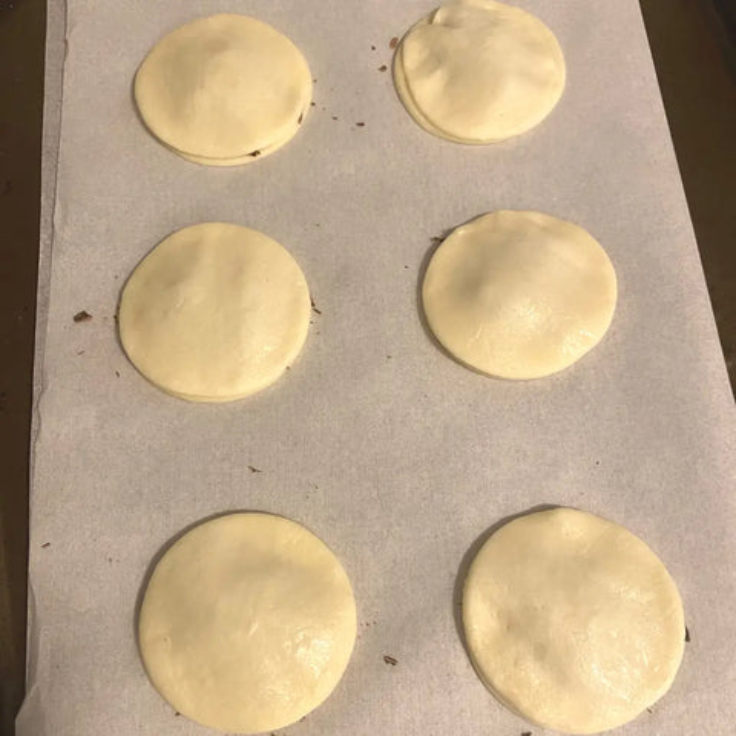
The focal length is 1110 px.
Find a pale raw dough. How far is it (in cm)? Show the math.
Location: (519, 293)
Opposite edges: (422, 296), (615, 292)
Size in the image = √((615 − 422)² + (296 − 292)²) = 193 px
Actual size ≈ 9.3 cm
Distance = focal length × actual size / size in the image = 1110 × 9.3 / 193 = 53.5 cm
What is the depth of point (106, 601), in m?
0.50
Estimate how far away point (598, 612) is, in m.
0.49
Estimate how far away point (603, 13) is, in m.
0.60
